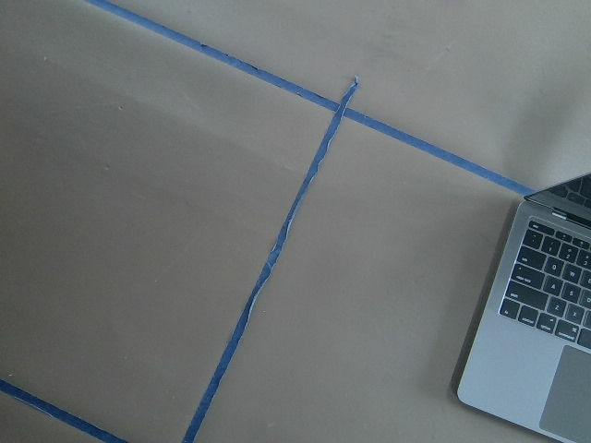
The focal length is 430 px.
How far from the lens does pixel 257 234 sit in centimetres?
43.8

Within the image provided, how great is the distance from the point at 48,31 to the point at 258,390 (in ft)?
1.439

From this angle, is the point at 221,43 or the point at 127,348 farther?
the point at 221,43

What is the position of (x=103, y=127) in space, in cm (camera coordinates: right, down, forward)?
(-20.1, -10.1, 44.9)

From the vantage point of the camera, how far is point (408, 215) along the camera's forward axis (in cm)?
44.2

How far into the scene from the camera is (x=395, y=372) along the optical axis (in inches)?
16.66

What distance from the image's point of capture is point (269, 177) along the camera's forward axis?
1.459ft

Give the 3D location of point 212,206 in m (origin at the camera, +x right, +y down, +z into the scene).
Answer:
(-0.085, -0.018, 0.441)

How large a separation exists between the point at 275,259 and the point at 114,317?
169mm

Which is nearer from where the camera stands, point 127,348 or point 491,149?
point 127,348

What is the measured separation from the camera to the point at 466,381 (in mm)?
419

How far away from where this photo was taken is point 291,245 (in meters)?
0.437

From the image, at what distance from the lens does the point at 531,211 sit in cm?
43.6

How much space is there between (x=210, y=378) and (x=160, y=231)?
0.509 feet

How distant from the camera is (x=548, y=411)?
1.365ft

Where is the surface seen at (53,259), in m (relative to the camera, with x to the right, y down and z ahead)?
(-0.245, 0.036, 0.432)

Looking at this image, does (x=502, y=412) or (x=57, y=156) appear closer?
(x=502, y=412)

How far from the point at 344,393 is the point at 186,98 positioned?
343mm

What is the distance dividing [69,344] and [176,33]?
340mm

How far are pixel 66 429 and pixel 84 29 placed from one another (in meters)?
0.411

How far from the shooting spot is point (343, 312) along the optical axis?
429 mm
